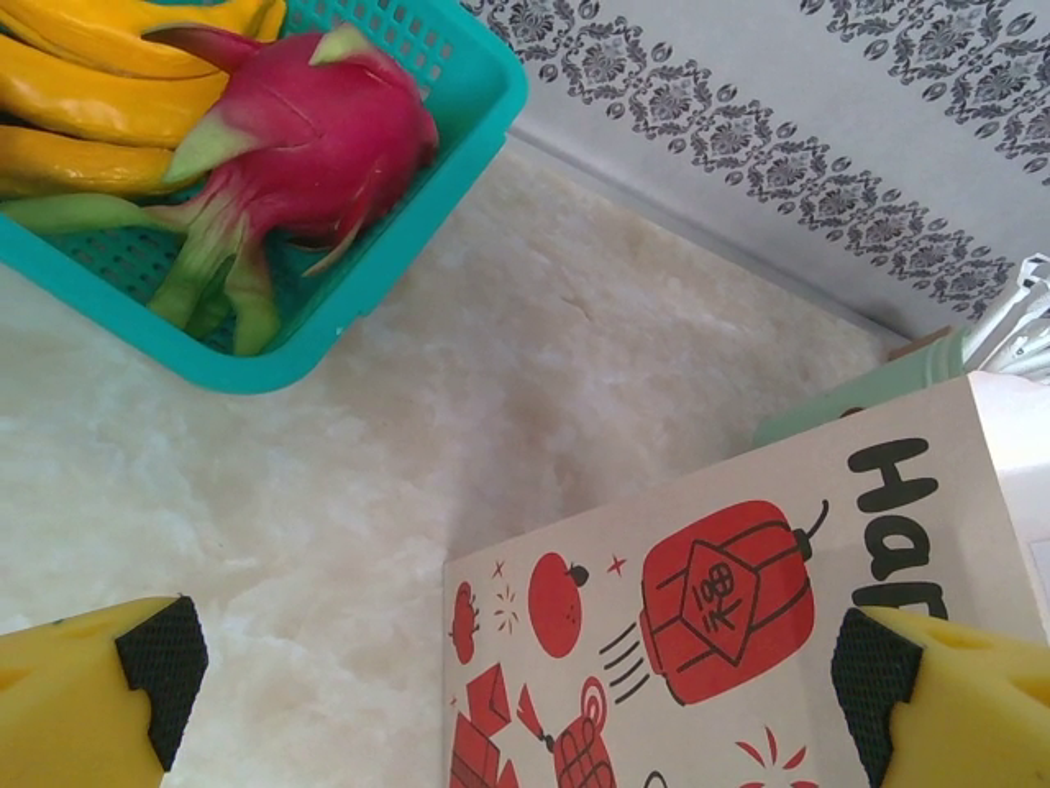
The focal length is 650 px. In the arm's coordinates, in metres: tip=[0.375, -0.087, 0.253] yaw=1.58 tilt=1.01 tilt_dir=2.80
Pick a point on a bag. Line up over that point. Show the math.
Bag: at (722, 642)
Where the gripper would land: (256, 691)
Gap right in the image ~ 0.085 m
Gap up in the image ~ 0.007 m
Image right, in the arm's axes = (cos(yaw), sin(yaw)) = (cos(1.58), sin(1.58)) = (-0.009, 1.000)
Image up, in the arm's axes = (-sin(yaw), cos(yaw)) = (-1.000, -0.009)
Move = gap right * image right + gap up * image up = 0.085 * (-0.009, 1.000) + 0.007 * (-1.000, -0.009) = (-0.008, 0.085) m
New position = tip + move = (0.375, -0.087) + (-0.008, 0.085) = (0.367, -0.002) m
Distance to move = sqrt((-0.008)**2 + 0.085**2) = 0.085 m
Lined up before the move (within 0.02 m)? 0.085 >= 0.02, so no
